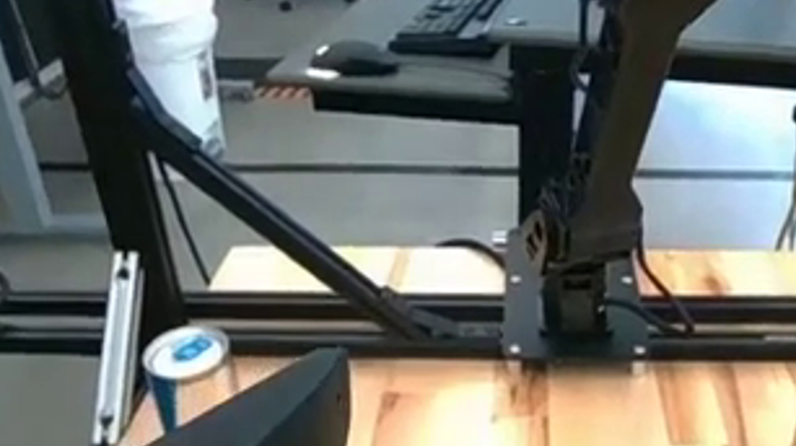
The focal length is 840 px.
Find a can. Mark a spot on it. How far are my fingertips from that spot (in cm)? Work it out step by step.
Where the fingertips would meet: at (597, 375), depth ≈ 10.9 cm
Can: at (187, 361), depth ≈ 53.4 cm
Ahead = object depth - fingertip depth = 53.4 - 10.9 = 42.5 cm
Right of the fingertips ≈ -22.1 cm
Down from the fingertips ≈ 6.4 cm
Distance = √(ahead² + right² + down²) = √(42.5² + (-22.1)² + 6.4²) = 48.3 cm
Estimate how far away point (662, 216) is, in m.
2.77
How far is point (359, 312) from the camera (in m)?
0.78
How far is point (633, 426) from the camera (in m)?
0.67
